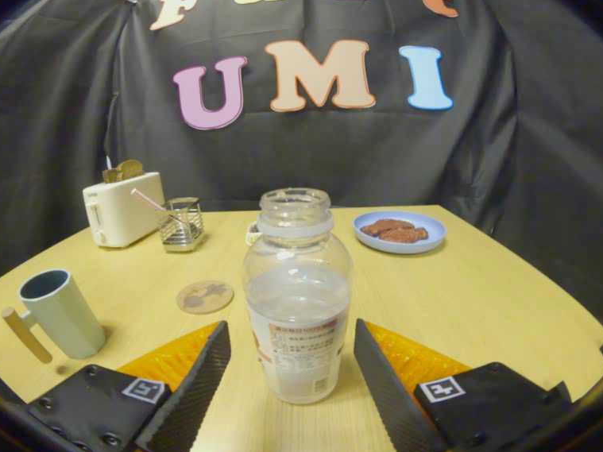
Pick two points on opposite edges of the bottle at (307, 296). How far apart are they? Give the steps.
Physical size ≈ 5.3 cm
Edge pixels: (245, 293), (349, 298)
Size in pixels = sqrt((349 - 245)^2 + (298 - 293)^2) = 104 px
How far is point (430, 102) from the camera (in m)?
0.655
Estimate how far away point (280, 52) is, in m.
0.686
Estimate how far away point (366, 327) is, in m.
0.130
